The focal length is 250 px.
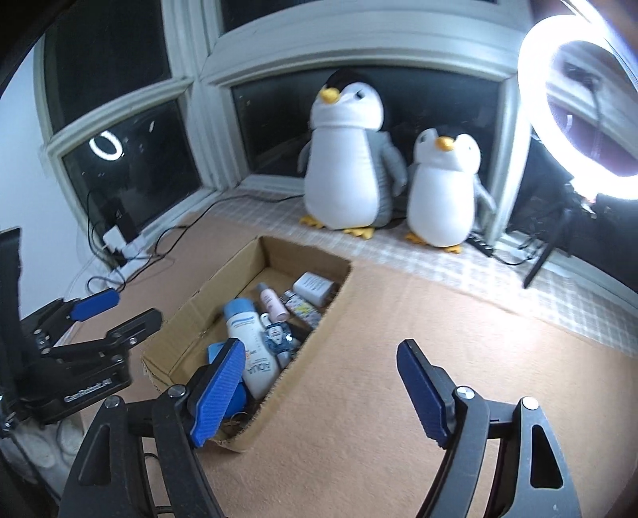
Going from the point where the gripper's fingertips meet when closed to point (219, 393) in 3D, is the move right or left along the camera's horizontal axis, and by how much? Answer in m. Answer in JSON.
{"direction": "left", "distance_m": 0.040}

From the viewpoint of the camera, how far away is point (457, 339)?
0.929 ft

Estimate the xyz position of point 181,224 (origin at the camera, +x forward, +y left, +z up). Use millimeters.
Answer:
(567, 368, 137)

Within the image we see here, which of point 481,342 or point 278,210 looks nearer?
point 481,342

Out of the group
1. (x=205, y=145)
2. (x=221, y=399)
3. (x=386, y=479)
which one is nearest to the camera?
(x=221, y=399)

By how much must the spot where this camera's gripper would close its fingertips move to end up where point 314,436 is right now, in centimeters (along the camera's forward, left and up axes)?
(9.3, 0.8, -13.4)

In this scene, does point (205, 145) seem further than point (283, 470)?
Yes

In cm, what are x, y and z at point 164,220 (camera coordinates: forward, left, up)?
(57.1, 43.2, 15.7)

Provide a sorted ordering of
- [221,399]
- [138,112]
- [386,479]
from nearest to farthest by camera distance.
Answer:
[221,399]
[386,479]
[138,112]

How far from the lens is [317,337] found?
261 millimetres

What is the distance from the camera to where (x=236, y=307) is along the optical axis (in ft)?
1.03

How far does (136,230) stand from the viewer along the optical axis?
45.7 centimetres

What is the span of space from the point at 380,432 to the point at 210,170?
2.457 feet

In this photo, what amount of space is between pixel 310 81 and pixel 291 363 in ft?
1.77

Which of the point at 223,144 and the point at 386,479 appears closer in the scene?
the point at 386,479

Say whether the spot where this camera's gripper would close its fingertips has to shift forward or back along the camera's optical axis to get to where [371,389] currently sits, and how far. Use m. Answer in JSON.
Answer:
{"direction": "forward", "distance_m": 0.126}

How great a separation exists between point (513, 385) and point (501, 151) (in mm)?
366

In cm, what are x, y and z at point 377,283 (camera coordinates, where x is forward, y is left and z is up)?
(36.5, -8.6, -1.1)

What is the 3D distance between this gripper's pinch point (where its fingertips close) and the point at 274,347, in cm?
16.0

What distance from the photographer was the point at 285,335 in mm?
279

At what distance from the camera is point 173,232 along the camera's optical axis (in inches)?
21.73

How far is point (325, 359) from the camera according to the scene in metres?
0.29

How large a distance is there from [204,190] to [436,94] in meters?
0.67

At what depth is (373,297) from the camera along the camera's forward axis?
1.143ft

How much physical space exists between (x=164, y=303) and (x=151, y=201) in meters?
0.35

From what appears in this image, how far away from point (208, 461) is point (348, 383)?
19.4cm

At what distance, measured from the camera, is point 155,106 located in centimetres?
42.2
